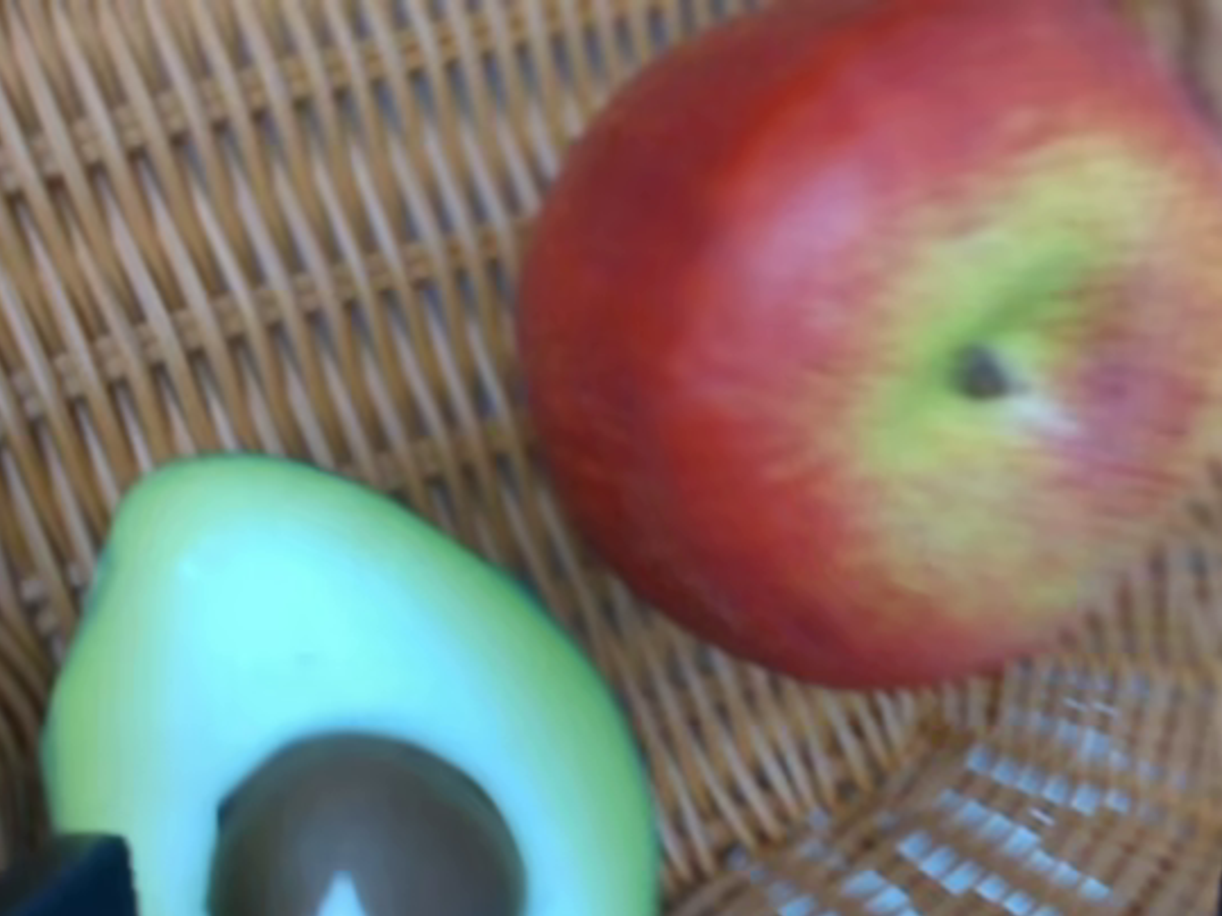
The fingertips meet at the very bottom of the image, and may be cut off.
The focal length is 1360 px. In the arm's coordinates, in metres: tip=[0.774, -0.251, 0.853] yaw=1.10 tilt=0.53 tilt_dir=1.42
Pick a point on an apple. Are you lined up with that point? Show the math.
Apple: at (892, 341)
Where the gripper would land: (533, 777)
Error right in the picture ~ 0.026 m
Error up in the picture ~ 0.047 m
Picture right, in the arm's axes = (cos(yaw), sin(yaw)) = (cos(1.10), sin(1.10)) = (0.454, 0.891)
Picture up, in the arm's axes = (-sin(yaw), cos(yaw)) = (-0.891, 0.454)
Move = error right * picture right + error up * picture up = 0.026 * (0.454, 0.891) + 0.047 * (-0.891, 0.454) = (-0.030, 0.045) m
Goal = tip + move = (0.774, -0.251) + (-0.030, 0.045) = (0.744, -0.206) m
Distance to move = sqrt((-0.030)**2 + 0.045**2) = 0.054 m
Lined up (within 0.02 m)? 0.054 >= 0.02, so no
